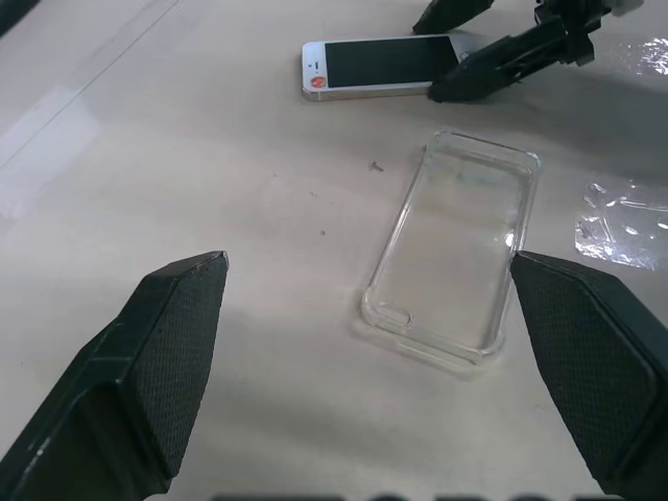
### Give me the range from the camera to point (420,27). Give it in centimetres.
27.9

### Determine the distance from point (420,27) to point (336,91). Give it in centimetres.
8.8

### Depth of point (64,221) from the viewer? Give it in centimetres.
20.0

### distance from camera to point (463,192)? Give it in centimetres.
20.5

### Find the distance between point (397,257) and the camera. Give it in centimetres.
18.5

